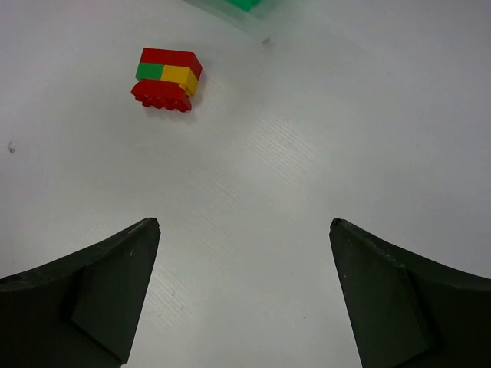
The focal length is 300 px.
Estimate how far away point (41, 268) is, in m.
0.086
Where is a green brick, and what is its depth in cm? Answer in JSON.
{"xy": [147, 70], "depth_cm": 34.1}
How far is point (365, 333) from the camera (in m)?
0.106
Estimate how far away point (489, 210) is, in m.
0.285
